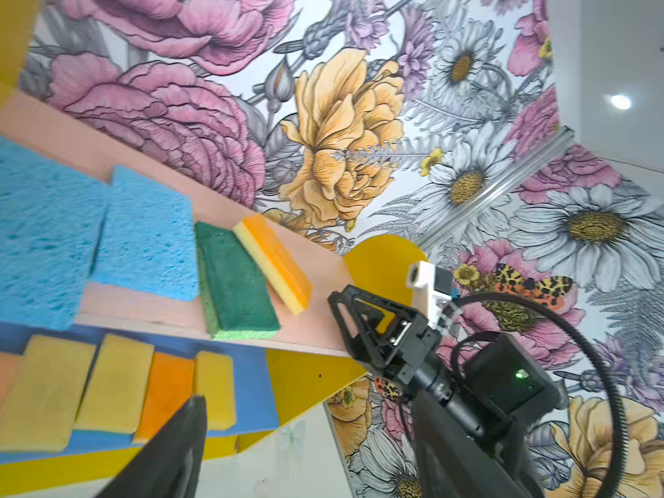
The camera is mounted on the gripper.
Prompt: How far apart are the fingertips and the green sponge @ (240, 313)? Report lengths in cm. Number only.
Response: 17.6

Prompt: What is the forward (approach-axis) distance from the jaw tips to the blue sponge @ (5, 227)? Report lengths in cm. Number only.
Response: 9.6

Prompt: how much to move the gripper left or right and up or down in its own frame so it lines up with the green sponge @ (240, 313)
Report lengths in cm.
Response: 6.1 left and 7.7 down

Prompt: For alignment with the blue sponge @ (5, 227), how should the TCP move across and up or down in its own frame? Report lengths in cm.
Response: 17.6 left and 2.2 up

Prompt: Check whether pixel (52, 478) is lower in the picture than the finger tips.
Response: yes

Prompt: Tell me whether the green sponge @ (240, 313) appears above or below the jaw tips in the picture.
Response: above

